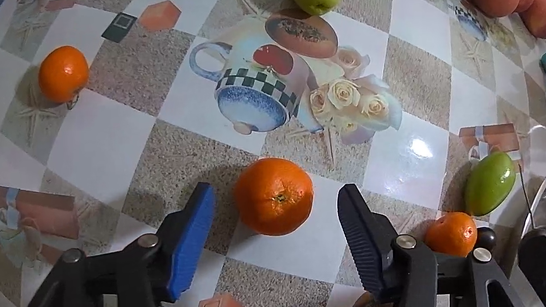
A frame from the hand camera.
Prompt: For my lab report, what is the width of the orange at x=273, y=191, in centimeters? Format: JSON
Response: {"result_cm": 3.8}

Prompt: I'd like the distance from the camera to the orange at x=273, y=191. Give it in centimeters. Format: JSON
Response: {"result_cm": 12.1}

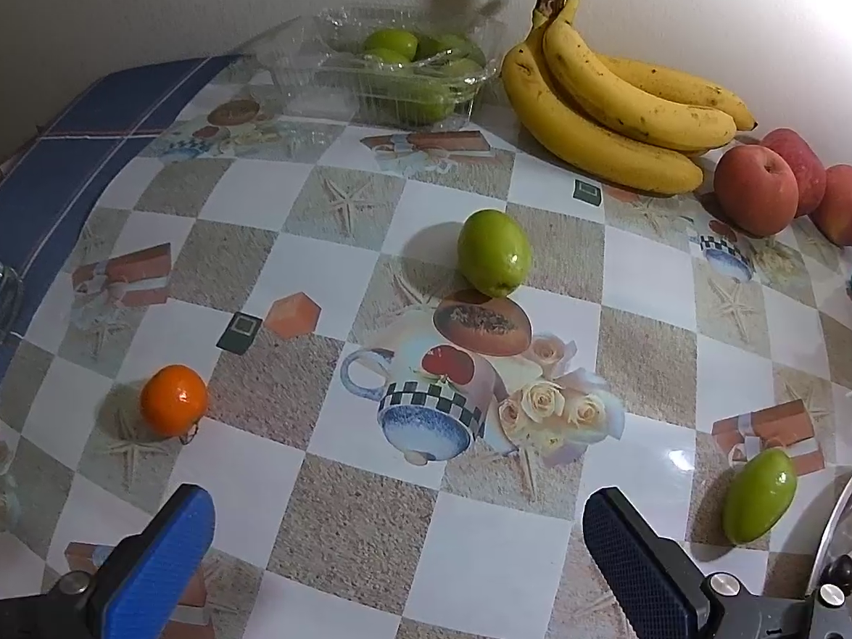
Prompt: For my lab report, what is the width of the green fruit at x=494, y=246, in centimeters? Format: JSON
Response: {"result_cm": 4.3}

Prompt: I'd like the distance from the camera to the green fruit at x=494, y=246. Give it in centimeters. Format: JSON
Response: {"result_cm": 21.9}

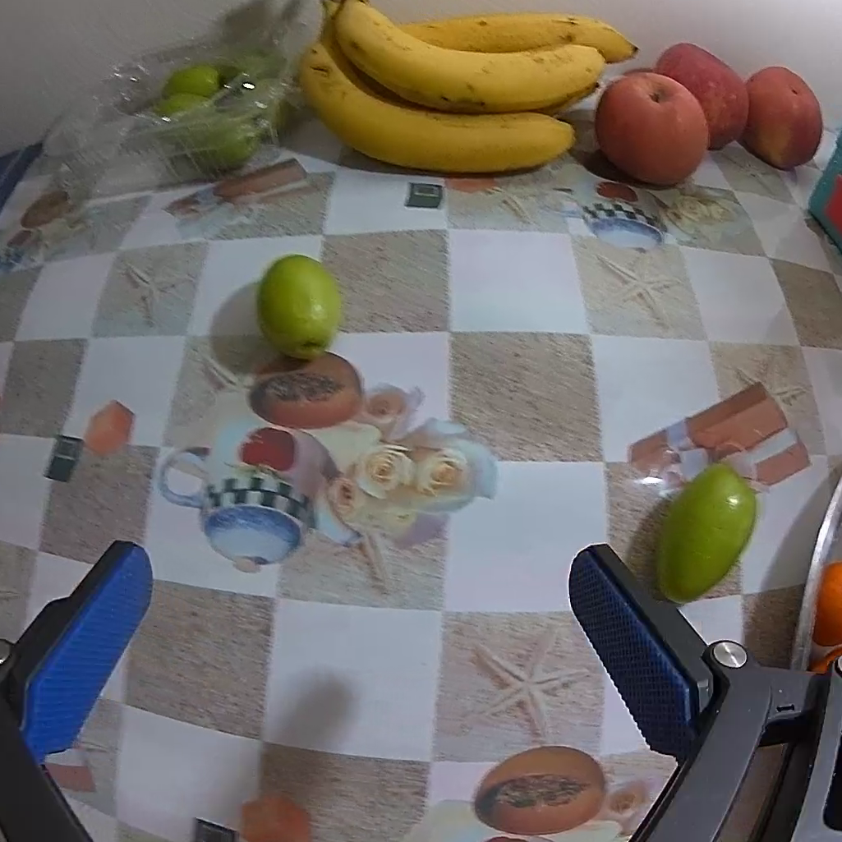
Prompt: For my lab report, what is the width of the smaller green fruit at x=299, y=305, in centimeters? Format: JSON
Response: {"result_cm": 3.9}

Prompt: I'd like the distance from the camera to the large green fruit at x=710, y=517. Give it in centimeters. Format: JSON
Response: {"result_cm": 14.7}

